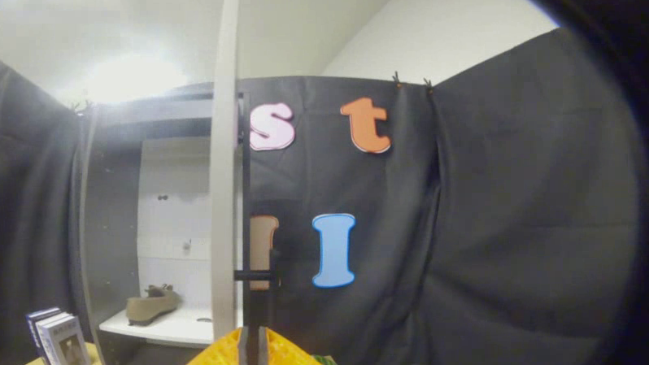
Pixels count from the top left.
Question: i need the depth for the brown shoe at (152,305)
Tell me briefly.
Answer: I'd estimate 0.460 meters.

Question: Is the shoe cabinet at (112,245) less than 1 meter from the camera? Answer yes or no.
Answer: yes

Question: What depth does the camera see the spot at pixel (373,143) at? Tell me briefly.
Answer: Estimated at 1.034 meters.

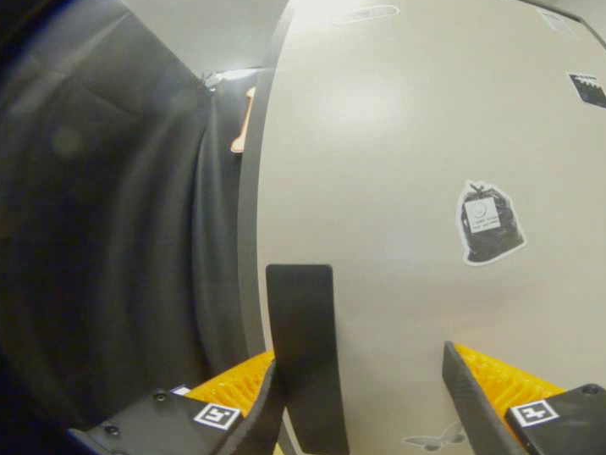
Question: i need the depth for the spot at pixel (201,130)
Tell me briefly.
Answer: I'd estimate 0.885 meters.

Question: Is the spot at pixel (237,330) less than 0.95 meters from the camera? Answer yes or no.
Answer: yes

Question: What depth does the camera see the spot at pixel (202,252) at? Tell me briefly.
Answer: Estimated at 0.770 meters.

